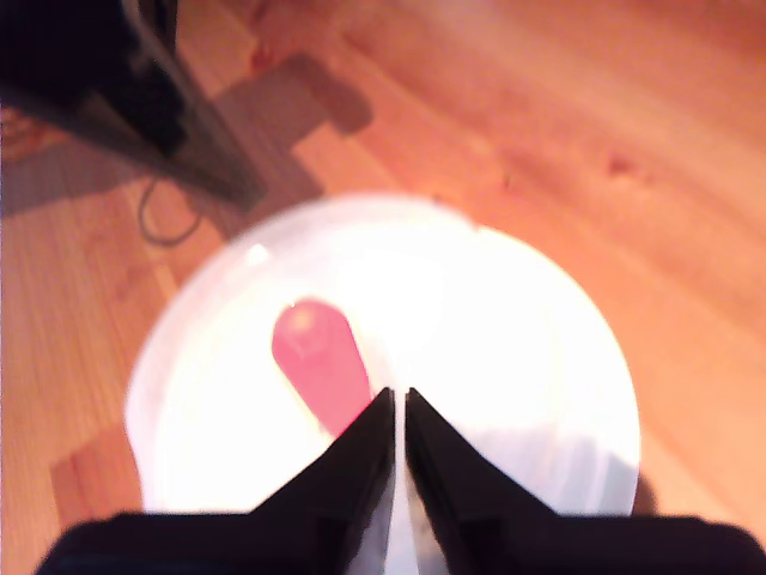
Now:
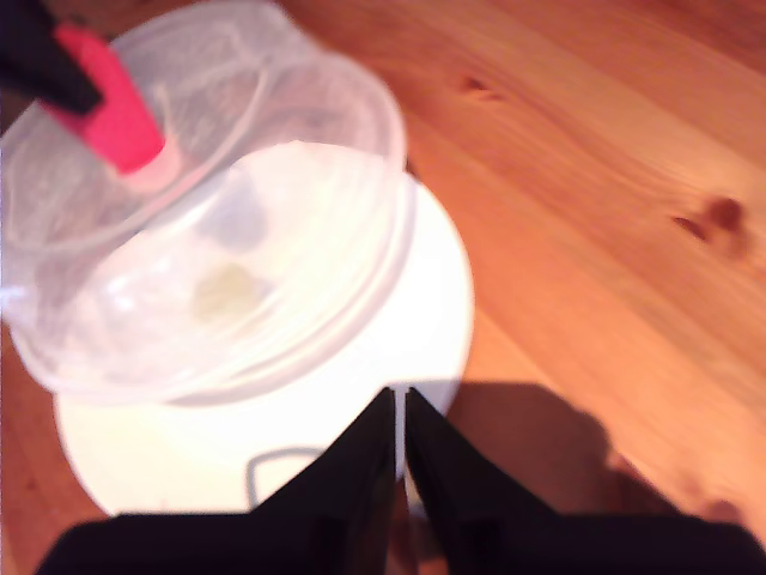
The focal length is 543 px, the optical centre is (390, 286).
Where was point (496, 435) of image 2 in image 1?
out of view
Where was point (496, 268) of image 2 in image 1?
[666, 380]
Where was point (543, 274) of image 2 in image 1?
[729, 392]
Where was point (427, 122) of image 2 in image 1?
[568, 206]
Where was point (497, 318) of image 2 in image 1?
[673, 442]
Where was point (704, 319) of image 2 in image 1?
out of view
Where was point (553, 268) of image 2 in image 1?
[740, 385]
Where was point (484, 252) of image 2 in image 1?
[649, 358]
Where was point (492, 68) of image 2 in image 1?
[640, 150]
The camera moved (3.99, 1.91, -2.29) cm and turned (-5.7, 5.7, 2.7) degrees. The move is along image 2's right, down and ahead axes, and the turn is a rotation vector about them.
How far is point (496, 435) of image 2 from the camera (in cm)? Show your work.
Match in image 1: out of view, so can't triangulate
Estimated depth: about 22.2 cm
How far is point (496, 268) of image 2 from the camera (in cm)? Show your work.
Match in image 1: (666, 380)
Lens distortion: small
With the camera's turn undone = (666, 380) rotated by (5.7, -5.7, -2.7) degrees = (601, 311)
Disparity in x = 601 - 496 = 105 px
Pixels from centre = 601 - 390 = 211 px
Depth = (focal length * move right - pixels from centre * move ahead) / disparity = (543 * 3.99 - 211 * (-2.29)) / 105 = (2166.57 - (-483.19)) / 105 = 2649.76 / 105 = 25.2 cm
